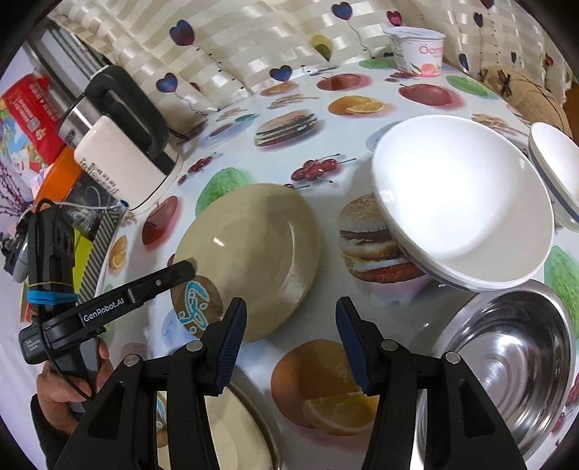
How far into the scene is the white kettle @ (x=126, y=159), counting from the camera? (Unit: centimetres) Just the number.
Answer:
25.7
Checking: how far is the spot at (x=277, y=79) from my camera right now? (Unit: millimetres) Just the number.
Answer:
382
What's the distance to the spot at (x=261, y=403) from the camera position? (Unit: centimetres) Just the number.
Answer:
13.3
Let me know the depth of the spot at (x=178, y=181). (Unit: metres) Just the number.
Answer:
0.328
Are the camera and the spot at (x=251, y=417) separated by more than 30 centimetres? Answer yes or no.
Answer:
No.
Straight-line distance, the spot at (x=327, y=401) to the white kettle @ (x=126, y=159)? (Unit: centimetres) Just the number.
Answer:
38.9
